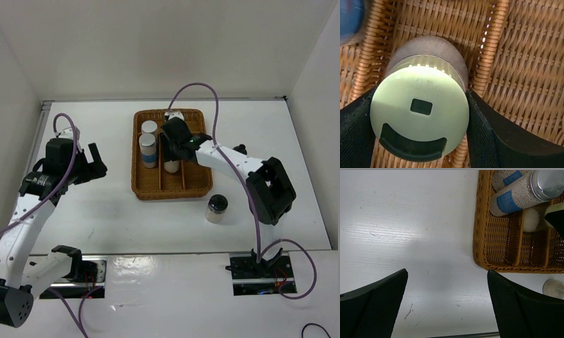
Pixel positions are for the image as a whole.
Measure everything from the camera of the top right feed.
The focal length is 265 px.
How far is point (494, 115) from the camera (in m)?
0.103
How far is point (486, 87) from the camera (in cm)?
23.6
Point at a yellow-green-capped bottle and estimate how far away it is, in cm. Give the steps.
Position in the image: (418, 108)
Opposite edges: (372, 99), (466, 99)
Size in pixels = 466 − 372 = 94 px
Physical size ≈ 4.3 cm
Distance from the camera = focal length × physical size ÷ size in pixels = 265 × 4.3 ÷ 94 = 12.1 cm
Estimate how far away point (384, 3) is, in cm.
18.8
